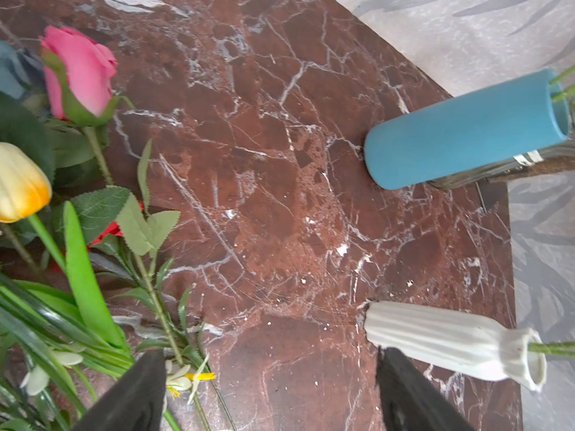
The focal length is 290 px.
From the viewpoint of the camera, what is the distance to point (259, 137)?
352 mm

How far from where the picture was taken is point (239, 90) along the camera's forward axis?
1.117 ft

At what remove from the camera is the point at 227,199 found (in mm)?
320

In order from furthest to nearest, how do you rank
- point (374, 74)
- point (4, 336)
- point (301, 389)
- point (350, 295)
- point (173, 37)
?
point (374, 74)
point (350, 295)
point (301, 389)
point (173, 37)
point (4, 336)

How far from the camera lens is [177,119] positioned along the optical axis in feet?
0.965

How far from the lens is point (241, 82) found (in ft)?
1.127

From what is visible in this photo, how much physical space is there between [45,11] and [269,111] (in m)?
0.232

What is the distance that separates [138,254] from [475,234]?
66.9 cm

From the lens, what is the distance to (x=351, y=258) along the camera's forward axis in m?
0.423

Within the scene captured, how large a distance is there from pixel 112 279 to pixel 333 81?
1.246ft

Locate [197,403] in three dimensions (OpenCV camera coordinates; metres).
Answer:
(-0.085, 0.165, 0.278)

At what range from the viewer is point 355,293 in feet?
1.376

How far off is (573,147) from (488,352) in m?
0.288

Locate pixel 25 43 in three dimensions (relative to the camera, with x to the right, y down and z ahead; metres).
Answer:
(-0.220, -0.136, 0.225)

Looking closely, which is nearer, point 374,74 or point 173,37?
point 173,37

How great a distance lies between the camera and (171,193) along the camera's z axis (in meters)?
0.284

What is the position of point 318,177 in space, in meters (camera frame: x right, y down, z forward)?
(0.041, -0.051, 0.401)

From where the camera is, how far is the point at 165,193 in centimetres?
28.2

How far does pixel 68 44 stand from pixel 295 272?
0.294 m

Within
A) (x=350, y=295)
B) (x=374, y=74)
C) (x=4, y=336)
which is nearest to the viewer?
(x=4, y=336)

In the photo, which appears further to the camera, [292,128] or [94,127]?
[292,128]

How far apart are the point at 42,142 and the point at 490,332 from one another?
1.355ft

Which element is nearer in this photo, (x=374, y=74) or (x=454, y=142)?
(x=454, y=142)
